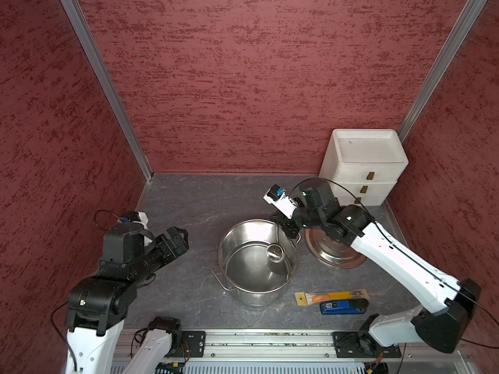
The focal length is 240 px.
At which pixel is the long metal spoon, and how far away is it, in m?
(199, 273), 0.905 m
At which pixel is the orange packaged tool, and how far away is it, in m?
(303, 299), 0.837 m
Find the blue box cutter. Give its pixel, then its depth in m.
(349, 306), 0.788 m
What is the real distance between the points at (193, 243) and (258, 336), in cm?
42.7
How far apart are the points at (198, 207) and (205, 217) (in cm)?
7.1
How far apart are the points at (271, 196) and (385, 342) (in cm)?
47.4
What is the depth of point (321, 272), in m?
0.910
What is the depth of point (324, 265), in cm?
93.0
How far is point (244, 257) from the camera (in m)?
0.927
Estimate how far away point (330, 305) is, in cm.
80.1
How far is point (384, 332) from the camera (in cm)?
59.9
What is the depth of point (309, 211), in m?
0.618
